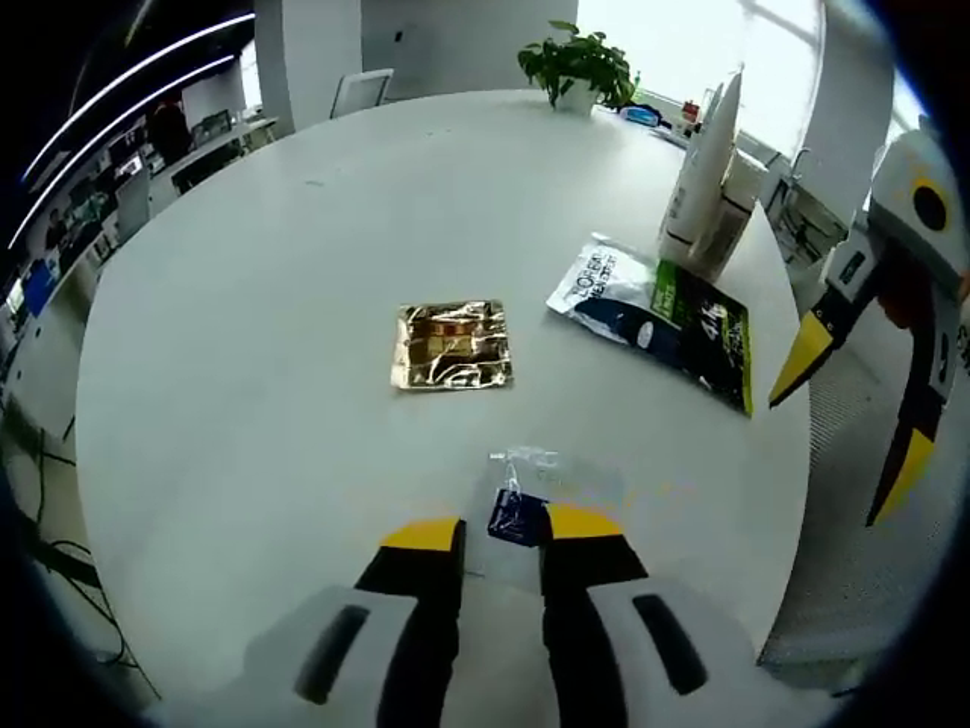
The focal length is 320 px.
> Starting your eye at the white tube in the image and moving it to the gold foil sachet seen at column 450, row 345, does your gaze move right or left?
left
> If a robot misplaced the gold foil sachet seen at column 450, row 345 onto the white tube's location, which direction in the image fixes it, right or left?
left
